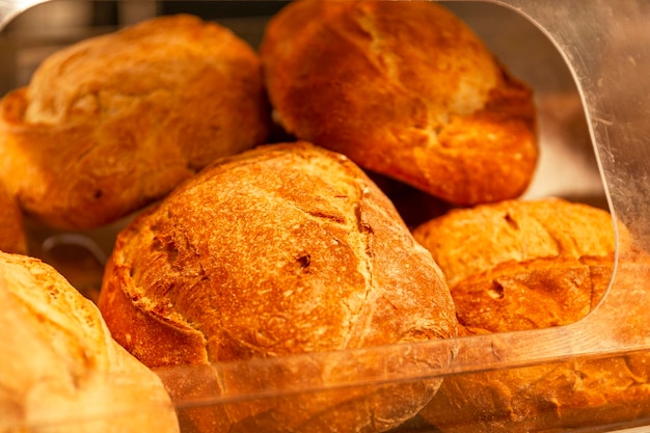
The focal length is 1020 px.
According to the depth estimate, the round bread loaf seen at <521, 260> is 35.7 centimetres from the camera.
